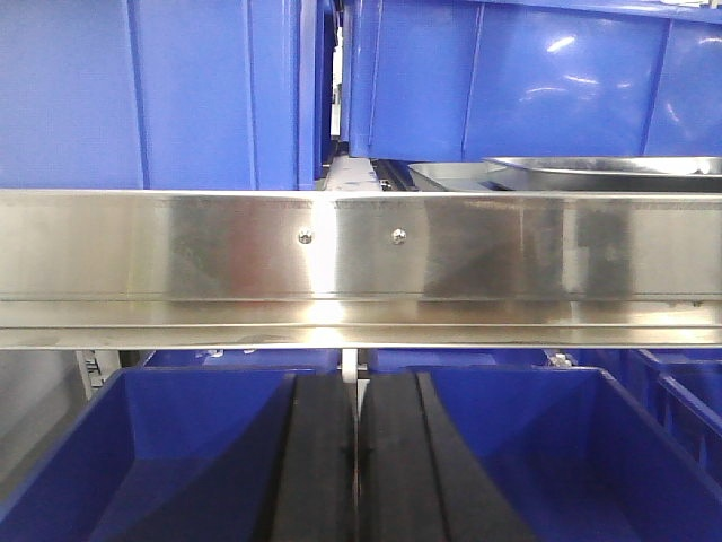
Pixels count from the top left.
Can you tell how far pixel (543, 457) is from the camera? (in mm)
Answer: Approx. 911mm.
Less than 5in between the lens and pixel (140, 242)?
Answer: No.
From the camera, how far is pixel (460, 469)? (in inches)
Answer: Approx. 3in.
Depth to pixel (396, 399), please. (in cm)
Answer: Approx. 10cm.
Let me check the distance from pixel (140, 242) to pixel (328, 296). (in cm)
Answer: Approx. 11cm.
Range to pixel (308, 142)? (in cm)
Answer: Approx. 37cm.
